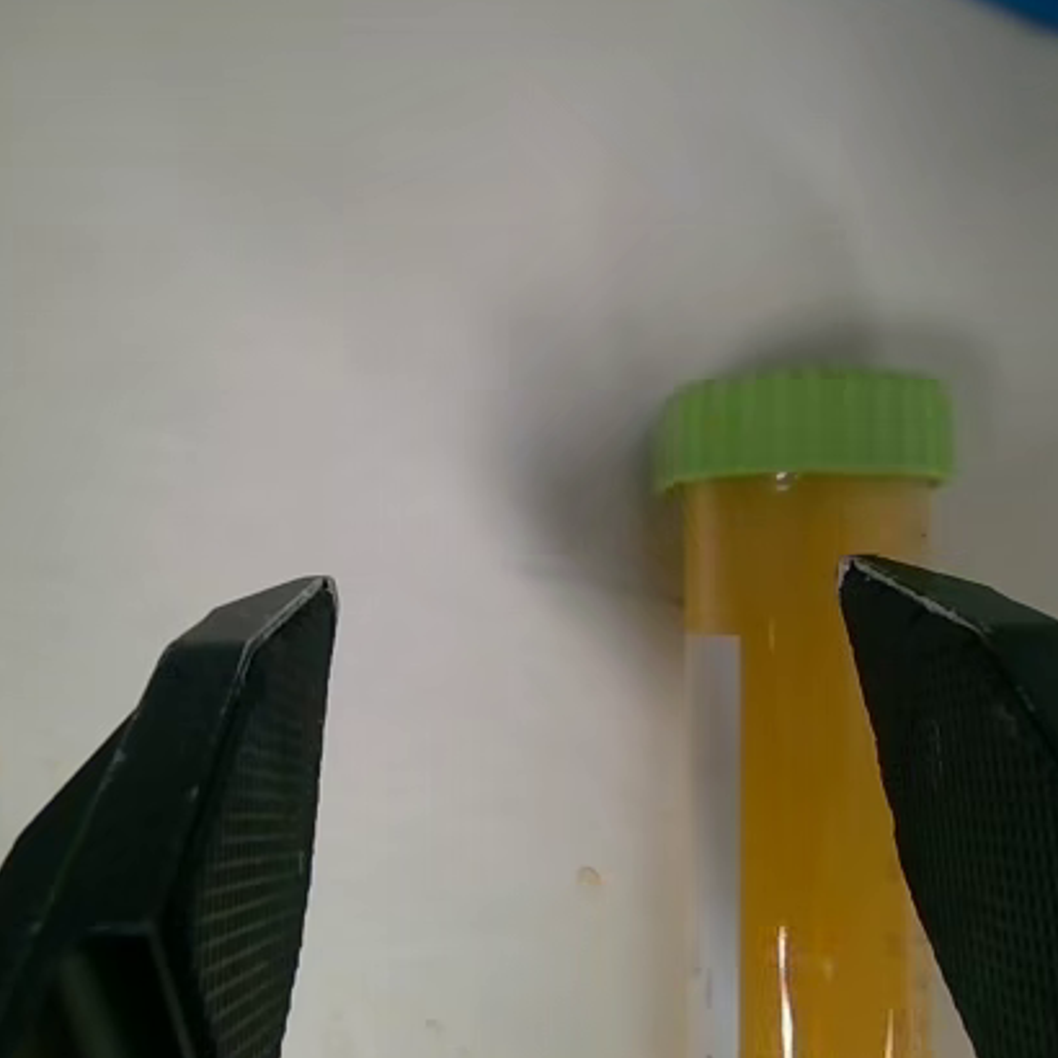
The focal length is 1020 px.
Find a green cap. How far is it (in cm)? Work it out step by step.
Pixel: (775, 421)
Edge pixels: (800, 373), (803, 473)
Span in pixels = √((803 - 800)² + (473 - 373)²) = 100 px
Actual span ≈ 1.3 cm
Distance = focal length × actual span / span in pixels = 1020 × 1.3 / 100 = 13.3 cm
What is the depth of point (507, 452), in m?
0.149
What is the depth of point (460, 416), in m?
0.150
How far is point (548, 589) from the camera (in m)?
0.147
